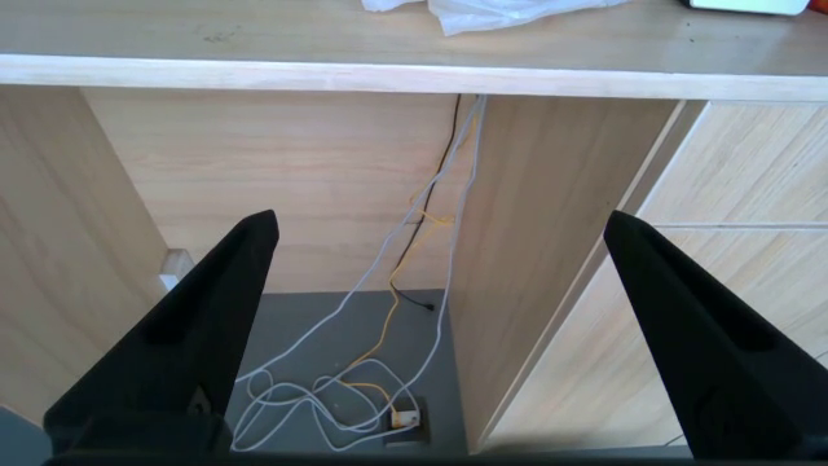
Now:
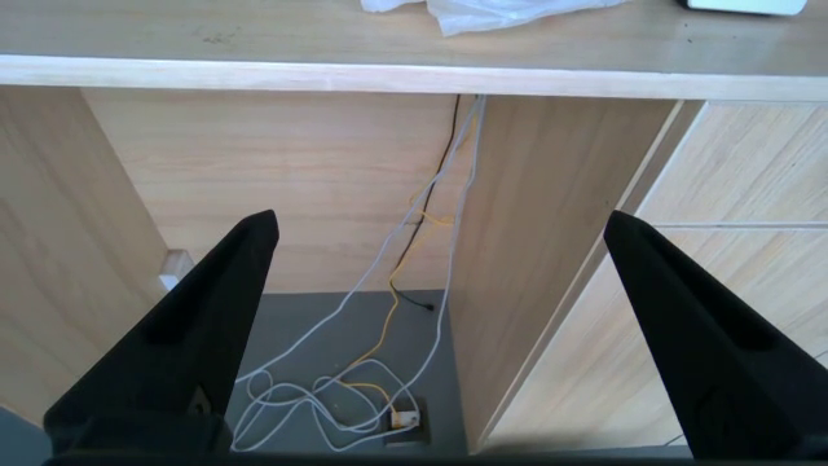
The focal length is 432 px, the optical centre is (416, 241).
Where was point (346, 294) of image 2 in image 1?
[346, 294]
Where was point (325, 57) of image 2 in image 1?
[325, 57]
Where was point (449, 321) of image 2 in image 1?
[449, 321]
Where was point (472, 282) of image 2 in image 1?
[473, 282]
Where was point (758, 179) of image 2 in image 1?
[760, 179]
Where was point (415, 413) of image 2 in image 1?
[416, 413]
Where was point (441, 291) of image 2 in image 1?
[442, 291]
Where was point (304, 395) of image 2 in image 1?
[304, 395]
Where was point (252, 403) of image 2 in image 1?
[253, 402]
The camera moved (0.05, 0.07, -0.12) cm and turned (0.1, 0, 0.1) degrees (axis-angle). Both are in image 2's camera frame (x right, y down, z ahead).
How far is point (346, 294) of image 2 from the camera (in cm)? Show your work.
Match in image 1: (346, 294)
Lens distortion: small
Corrected for the turn = (346, 294) rotated by (-0.1, 0, -0.1) degrees = (346, 295)
Parallax in y = 295 - 294 = 1 px, too small to triangulate
Estimated depth ≈ 124.3 cm
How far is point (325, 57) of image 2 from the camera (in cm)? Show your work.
Match in image 1: (325, 57)
Lens distortion: small
Corrected for the turn = (325, 57) rotated by (-0.1, 0, -0.1) degrees = (325, 58)
Parallax in y = 58 - 57 = 1 px, too small to triangulate
Estimated depth ≈ 24.9 cm
